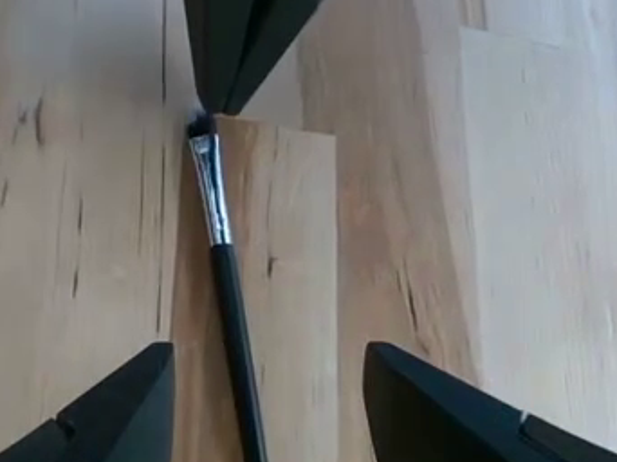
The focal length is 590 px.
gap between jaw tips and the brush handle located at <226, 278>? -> It's 41 mm.
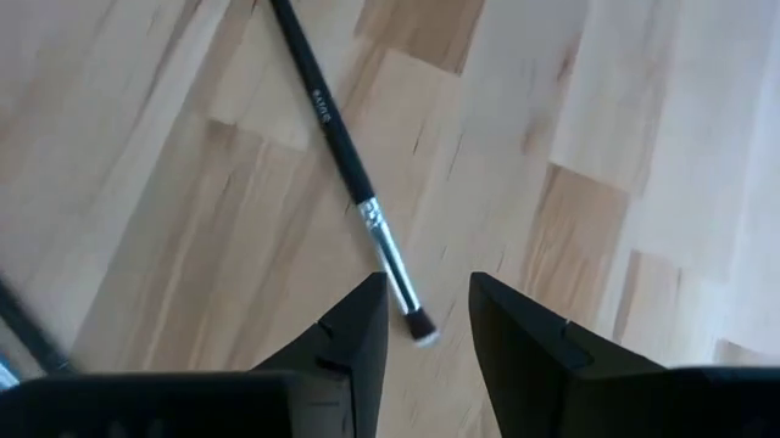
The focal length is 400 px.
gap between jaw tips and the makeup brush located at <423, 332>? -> It's 34 mm.
